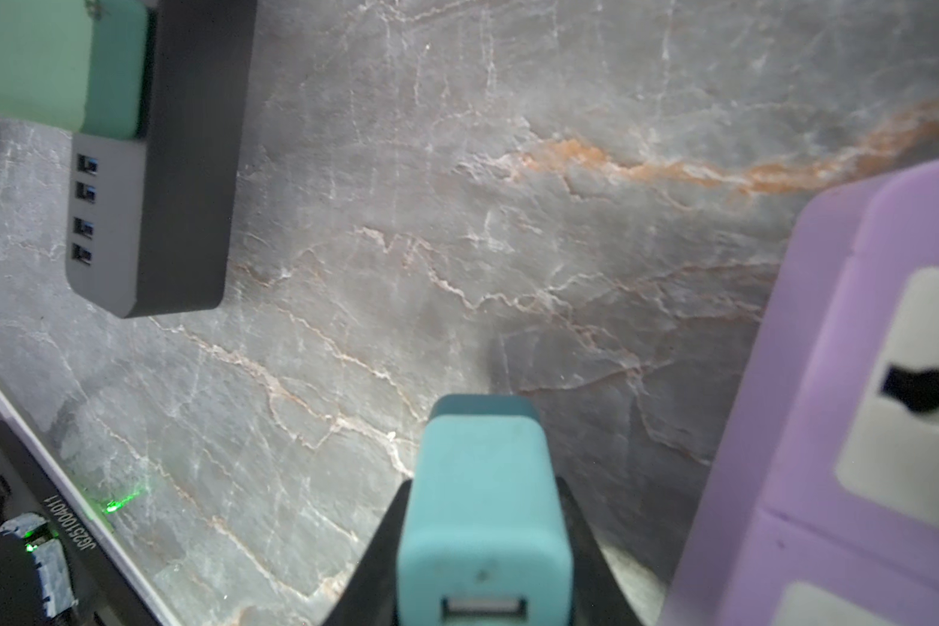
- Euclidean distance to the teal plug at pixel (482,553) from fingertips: 4 cm.
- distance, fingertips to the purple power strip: 6 cm.
